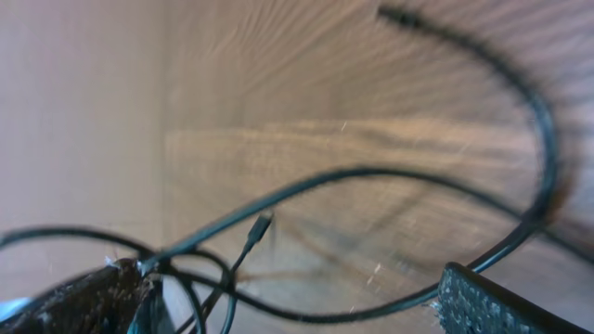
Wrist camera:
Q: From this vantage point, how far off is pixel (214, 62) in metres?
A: 0.427 metres, roughly.
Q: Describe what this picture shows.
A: A blurry close-up shows dark cables looping over a brown wood-grain surface, with dark gripper fingers at the bottom edge.
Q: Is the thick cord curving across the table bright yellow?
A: No, the cord is dark, a black or deep bluish-green colour.
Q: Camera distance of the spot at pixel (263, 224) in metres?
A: Maybe 0.291 metres.
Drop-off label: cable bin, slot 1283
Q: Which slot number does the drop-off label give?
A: Slot 1283
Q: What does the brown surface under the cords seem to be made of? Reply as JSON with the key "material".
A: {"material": "wood"}
